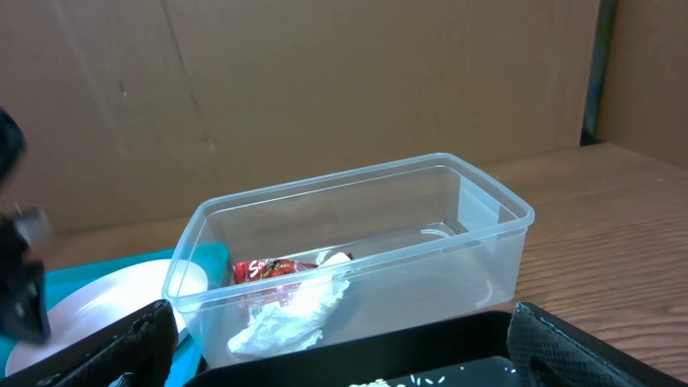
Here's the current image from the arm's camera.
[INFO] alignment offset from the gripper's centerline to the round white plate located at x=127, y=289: left by 26.2 centimetres; down by 21.2 centimetres
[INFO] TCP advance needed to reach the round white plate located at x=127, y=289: 26.0 centimetres
